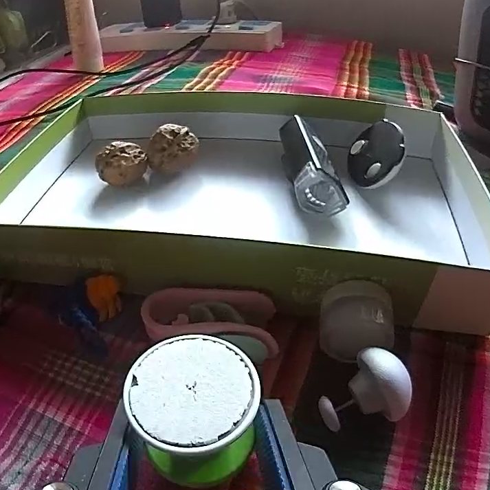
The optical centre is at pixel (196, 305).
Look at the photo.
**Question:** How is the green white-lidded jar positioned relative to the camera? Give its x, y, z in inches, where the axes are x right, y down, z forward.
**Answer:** (0.0, 0.8, 4.0)

